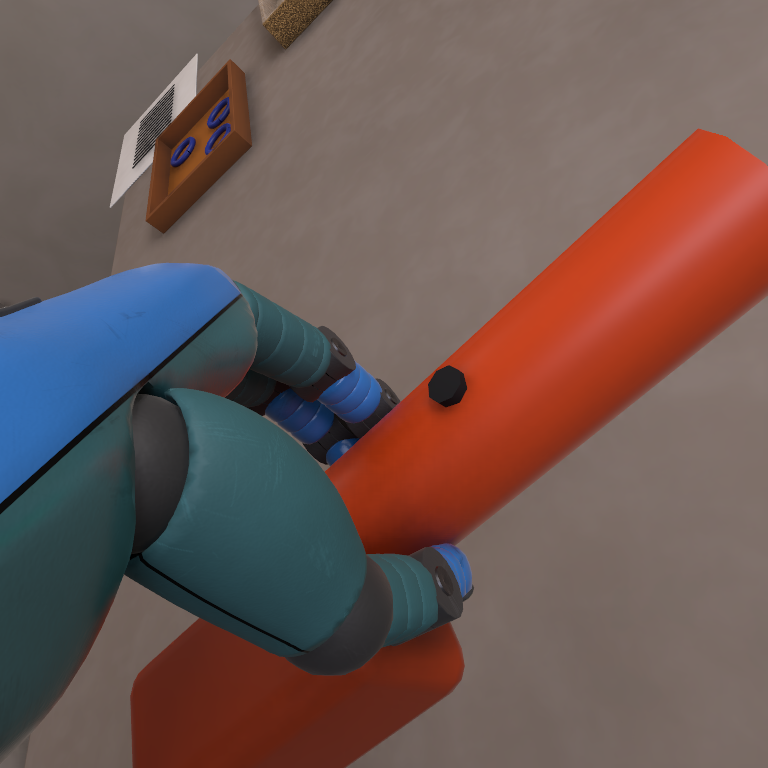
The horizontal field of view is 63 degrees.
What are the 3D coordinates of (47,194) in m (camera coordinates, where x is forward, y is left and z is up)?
(2.430, 1.311, 0.738)

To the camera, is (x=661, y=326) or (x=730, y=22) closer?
(x=661, y=326)

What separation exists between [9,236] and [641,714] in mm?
2877

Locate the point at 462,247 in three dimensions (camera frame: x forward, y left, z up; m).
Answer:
(0.489, -0.062, 0.107)

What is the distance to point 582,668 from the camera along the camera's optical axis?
0.963 ft

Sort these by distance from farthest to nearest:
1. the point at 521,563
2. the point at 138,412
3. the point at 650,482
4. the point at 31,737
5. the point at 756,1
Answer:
1. the point at 31,737
2. the point at 756,1
3. the point at 521,563
4. the point at 650,482
5. the point at 138,412

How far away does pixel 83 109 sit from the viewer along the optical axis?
87.97 inches

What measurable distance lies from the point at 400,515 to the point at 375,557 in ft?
0.109

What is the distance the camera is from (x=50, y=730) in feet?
1.804

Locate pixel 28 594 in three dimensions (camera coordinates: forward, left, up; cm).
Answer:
(6.0, 3.4, -2.0)

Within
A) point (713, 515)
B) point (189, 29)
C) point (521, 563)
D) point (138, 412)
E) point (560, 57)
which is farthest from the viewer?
point (189, 29)

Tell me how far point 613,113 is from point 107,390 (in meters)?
0.465

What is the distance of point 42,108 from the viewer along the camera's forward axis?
7.240 ft

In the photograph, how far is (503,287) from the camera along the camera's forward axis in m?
0.440

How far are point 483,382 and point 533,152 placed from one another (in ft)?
1.292

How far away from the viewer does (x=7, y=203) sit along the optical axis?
2426 millimetres

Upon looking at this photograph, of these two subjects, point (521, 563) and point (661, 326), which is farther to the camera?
point (521, 563)

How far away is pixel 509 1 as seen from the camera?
0.613 meters

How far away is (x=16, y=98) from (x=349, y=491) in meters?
2.584

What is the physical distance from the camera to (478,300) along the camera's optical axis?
0.451 metres

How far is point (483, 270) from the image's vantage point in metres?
0.462

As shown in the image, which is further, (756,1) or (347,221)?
(347,221)

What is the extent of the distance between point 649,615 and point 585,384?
19.4cm
